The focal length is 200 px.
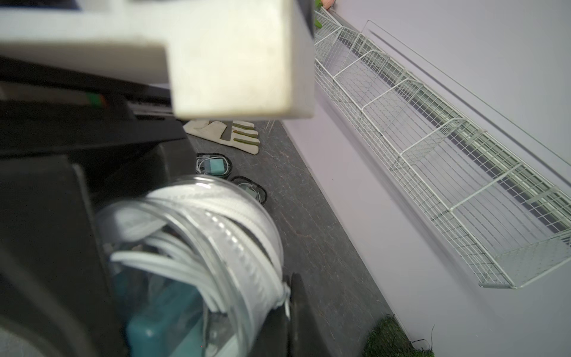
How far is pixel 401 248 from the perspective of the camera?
0.52m

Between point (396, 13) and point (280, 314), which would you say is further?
point (396, 13)

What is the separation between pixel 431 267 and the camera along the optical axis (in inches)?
18.22

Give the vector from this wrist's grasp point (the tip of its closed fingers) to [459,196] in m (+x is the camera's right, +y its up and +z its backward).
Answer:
(0.359, 0.006, -0.319)

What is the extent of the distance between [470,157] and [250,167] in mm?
518

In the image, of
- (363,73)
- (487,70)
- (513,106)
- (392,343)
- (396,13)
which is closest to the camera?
(513,106)

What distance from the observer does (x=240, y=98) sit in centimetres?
4.5

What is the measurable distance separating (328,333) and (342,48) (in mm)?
703

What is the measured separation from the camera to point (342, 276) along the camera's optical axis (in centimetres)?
51.7

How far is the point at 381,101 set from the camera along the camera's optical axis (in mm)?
533

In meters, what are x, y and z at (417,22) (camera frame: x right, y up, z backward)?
(0.296, 0.318, -0.450)

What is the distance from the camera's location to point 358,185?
0.61 m

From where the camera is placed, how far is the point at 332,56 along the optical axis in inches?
25.37

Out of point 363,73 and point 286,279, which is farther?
point 363,73

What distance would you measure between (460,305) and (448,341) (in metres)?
0.08

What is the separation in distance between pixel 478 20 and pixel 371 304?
610 mm

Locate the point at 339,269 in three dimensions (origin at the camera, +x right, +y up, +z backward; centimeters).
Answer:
(13.8, -23.4, -52.6)

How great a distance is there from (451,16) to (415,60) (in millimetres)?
86

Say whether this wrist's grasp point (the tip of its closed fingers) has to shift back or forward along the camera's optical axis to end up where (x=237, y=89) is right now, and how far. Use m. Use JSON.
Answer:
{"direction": "back", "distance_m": 0.050}

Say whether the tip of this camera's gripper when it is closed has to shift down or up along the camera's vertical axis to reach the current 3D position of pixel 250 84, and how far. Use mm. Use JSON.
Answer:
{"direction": "up", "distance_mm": 69}

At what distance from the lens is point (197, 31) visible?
0.04m

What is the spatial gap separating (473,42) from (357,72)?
25.4 cm

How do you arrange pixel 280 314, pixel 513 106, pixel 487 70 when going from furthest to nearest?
pixel 487 70 > pixel 513 106 > pixel 280 314

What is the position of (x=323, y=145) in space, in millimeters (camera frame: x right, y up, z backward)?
(130, 94, -704)

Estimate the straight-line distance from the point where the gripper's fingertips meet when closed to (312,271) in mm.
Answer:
431

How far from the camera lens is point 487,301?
387 millimetres

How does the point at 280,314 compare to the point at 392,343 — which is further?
the point at 392,343
